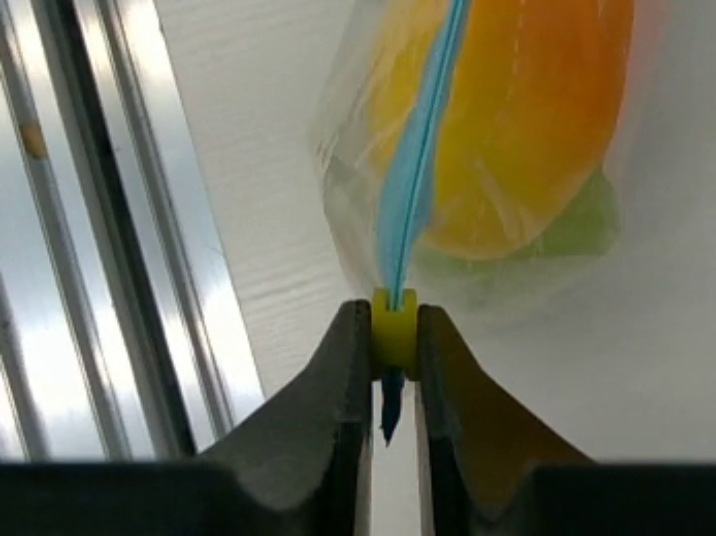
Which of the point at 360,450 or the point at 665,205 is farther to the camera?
the point at 665,205

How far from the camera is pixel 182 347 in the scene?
31.1 cm

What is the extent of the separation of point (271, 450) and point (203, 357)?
0.762ft

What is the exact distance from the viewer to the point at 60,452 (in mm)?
315

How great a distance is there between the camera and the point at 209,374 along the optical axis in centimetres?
31.0

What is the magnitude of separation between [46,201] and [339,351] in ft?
0.750

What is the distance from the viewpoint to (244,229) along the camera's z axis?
0.305 metres

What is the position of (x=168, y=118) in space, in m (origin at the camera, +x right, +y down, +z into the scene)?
(-0.071, -0.056, 0.304)

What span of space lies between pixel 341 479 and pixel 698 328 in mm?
252

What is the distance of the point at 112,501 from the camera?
0.034 meters

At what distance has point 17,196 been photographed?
1.016 ft

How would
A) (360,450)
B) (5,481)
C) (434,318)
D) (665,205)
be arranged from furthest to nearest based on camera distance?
(665,205), (434,318), (360,450), (5,481)

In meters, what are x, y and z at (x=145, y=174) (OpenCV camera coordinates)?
(-0.080, -0.036, 0.308)

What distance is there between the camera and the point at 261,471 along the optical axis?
0.077m

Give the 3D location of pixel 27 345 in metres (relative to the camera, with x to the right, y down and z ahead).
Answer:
(-0.124, 0.029, 0.313)

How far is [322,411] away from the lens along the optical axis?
0.094 meters

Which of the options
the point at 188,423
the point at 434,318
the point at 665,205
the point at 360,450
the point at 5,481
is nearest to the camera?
the point at 5,481

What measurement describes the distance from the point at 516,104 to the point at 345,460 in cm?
12.6

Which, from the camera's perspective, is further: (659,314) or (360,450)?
(659,314)

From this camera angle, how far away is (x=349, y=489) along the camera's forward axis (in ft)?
0.276

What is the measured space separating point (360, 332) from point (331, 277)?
0.177 metres

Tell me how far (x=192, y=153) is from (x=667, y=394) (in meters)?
0.198

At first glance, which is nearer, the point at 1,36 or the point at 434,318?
the point at 434,318
